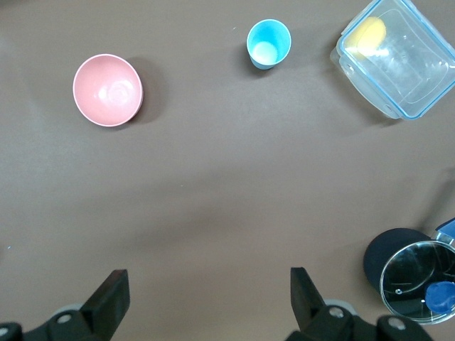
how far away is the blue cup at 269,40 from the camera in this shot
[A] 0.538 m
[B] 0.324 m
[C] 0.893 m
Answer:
A
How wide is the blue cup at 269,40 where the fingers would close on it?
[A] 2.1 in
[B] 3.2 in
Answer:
B
